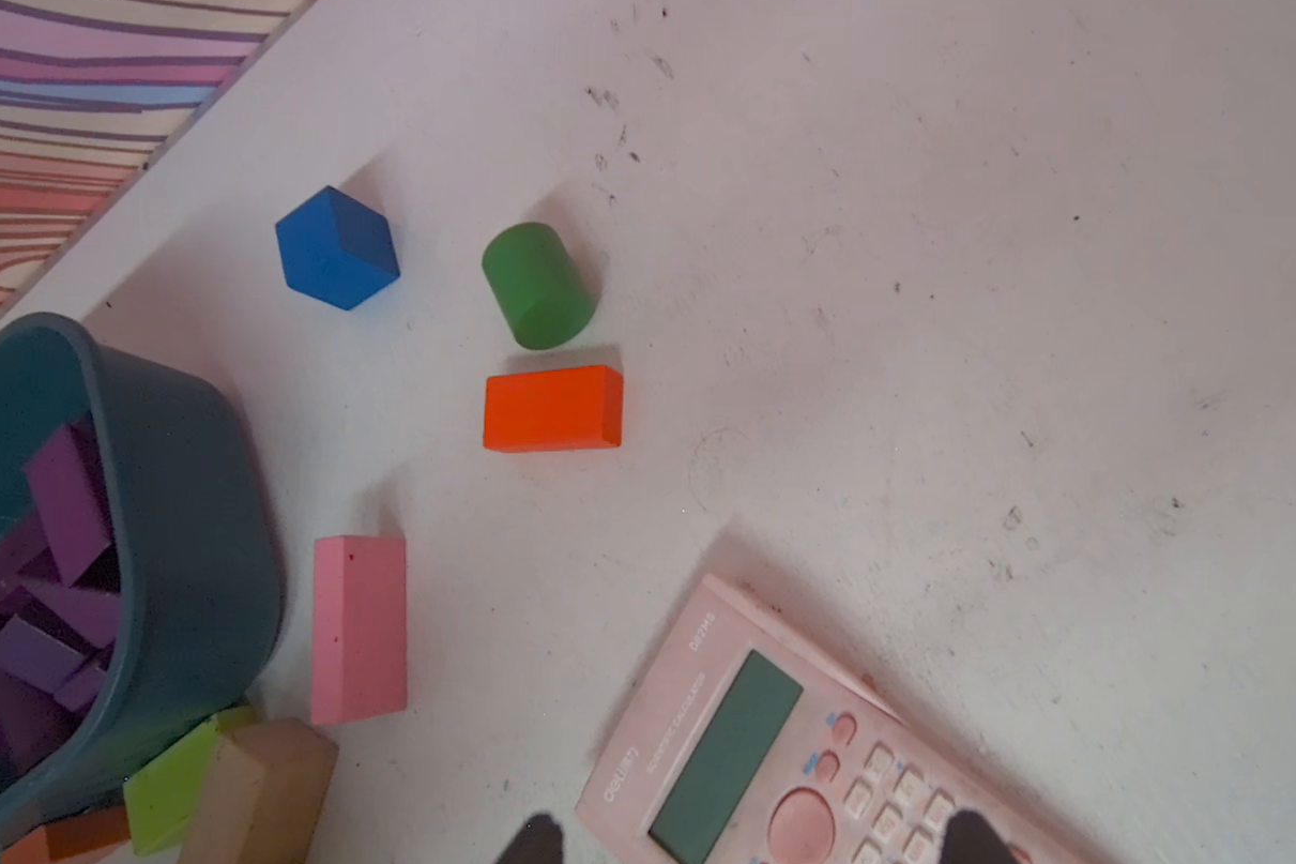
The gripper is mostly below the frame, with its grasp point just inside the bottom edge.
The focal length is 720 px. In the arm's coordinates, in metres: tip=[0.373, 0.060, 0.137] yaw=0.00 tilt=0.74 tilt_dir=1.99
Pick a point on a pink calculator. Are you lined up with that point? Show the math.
Pink calculator: at (877, 807)
Spot straight below the gripper: (894, 726)
Gap right in the picture ≈ -0.005 m
Gap up in the picture ≈ -0.020 m
Picture right, in the arm's axes = (cos(yaw), sin(yaw)) = (cos(0.00), sin(0.00)) = (1.000, 0.000)
Picture up, in the arm's axes = (-sin(yaw), cos(yaw)) = (0.000, 1.000)
Move = gap right × picture right + gap up × picture up = -0.005 × (1.000, 0.000) + (-0.020) × (0.000, 1.000) = (-0.005, -0.020) m
Goal = tip + move = (0.373, 0.060) + (-0.005, -0.020) = (0.368, 0.040) m
Distance to move = √((-0.005)² + (-0.020)²) = 0.021 m
Lined up (within 0.02 m)? 0.021 ≥ 0.02, so no
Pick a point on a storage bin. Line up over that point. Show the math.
Storage bin: at (192, 529)
Spot straight below the gripper: (894, 726)
Gap right in the picture ≈ -0.256 m
Gap up in the picture ≈ 0.054 m
Picture right, in the arm's axes = (cos(yaw), sin(yaw)) = (cos(0.00), sin(0.00)) = (1.000, 0.000)
Picture up, in the arm's axes = (-sin(yaw), cos(yaw)) = (0.000, 1.000)
Move = gap right × picture right + gap up × picture up = -0.256 × (1.000, 0.000) + 0.054 × (0.000, 1.000) = (-0.256, 0.054) m
Goal = tip + move = (0.373, 0.060) + (-0.256, 0.054) = (0.117, 0.114) m
Distance to move = √((-0.256)² + 0.054²) = 0.262 m
Lined up before the move (within 0.02 m)? 0.262 ≥ 0.02, so no
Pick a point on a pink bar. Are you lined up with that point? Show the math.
Pink bar: at (357, 625)
Spot straight below the gripper: (894, 726)
Gap right in the picture ≈ -0.189 m
Gap up in the picture ≈ 0.022 m
Picture right, in the arm's axes = (cos(yaw), sin(yaw)) = (cos(0.00), sin(0.00)) = (1.000, 0.000)
Picture up, in the arm's axes = (-sin(yaw), cos(yaw)) = (0.000, 1.000)
Move = gap right × picture right + gap up × picture up = -0.189 × (1.000, 0.000) + 0.022 × (0.000, 1.000) = (-0.189, 0.022) m
Goal = tip + move = (0.373, 0.060) + (-0.189, 0.022) = (0.184, 0.082) m
Distance to move = √((-0.189)² + 0.022²) = 0.190 m
Lined up (within 0.02 m)? 0.190 ≥ 0.02, so no
